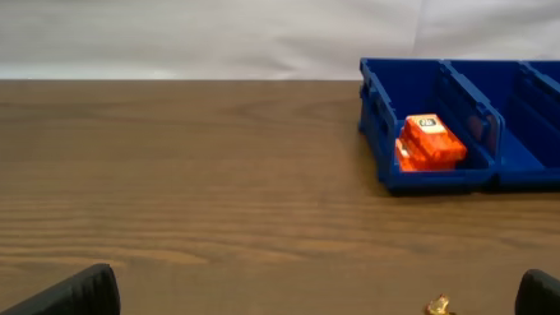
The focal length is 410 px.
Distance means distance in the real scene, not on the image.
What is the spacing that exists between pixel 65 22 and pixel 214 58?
19.8 centimetres

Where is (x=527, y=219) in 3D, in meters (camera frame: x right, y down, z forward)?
(0.224, 0.057, 0.359)

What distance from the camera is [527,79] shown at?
1.460ft

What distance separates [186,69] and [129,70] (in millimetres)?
80

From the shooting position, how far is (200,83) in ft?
1.95

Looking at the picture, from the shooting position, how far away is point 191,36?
569mm

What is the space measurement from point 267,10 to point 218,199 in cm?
28.9

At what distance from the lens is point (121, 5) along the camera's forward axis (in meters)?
0.55

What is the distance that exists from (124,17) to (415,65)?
38.2 centimetres

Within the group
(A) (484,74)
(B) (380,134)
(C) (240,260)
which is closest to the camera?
(C) (240,260)

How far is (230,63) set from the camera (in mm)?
589

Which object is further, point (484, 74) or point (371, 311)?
point (484, 74)

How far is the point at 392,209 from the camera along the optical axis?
37.2 cm

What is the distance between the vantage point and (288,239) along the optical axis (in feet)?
1.12

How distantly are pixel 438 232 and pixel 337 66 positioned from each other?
0.32 meters

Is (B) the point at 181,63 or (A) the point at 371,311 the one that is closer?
(A) the point at 371,311

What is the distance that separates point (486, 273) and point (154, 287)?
0.25 m

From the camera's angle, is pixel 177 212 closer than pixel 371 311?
No

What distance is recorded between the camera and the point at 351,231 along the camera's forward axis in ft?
1.15

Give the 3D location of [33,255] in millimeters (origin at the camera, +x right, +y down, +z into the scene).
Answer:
(-187, 75, 331)

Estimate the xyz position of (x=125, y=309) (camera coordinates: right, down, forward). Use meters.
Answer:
(-0.104, 0.102, 0.290)

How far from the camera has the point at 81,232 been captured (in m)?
0.35

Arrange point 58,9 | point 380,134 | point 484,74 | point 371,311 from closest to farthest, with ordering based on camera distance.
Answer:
point 371,311 < point 380,134 < point 484,74 < point 58,9
